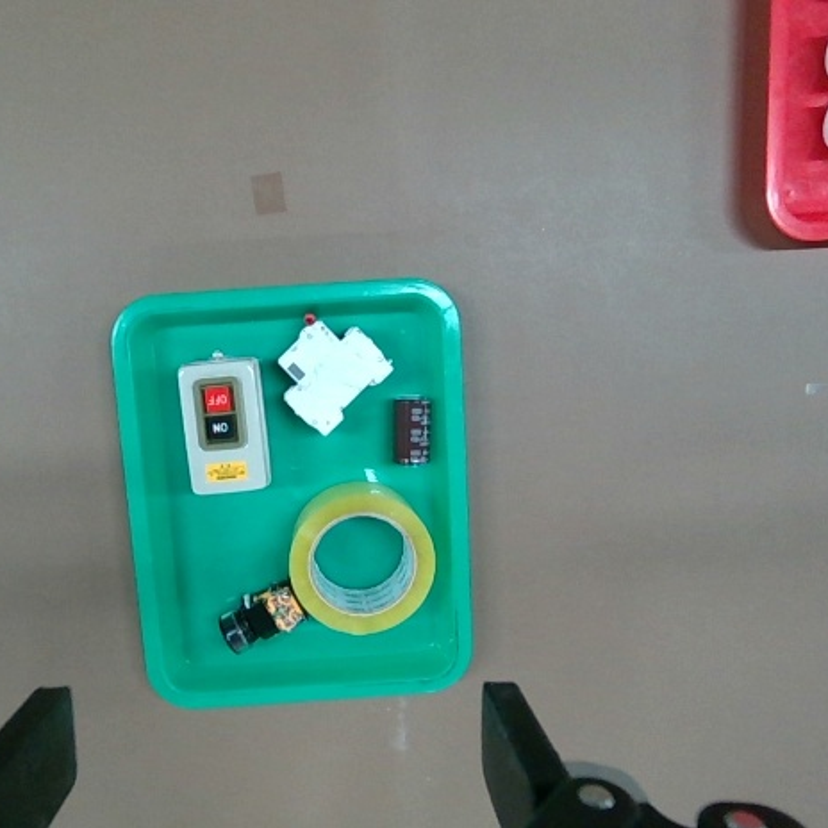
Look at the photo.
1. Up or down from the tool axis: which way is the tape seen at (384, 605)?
Down.
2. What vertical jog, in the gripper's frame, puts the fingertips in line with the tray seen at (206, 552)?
69 millimetres down.
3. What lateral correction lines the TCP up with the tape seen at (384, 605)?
56 millimetres to the right.
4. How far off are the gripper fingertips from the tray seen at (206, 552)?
Around 418 millimetres.
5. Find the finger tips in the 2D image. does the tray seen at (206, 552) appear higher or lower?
Higher.
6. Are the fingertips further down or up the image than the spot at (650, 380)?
Down.
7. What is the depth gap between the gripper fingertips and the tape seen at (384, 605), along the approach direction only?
Around 366 millimetres.
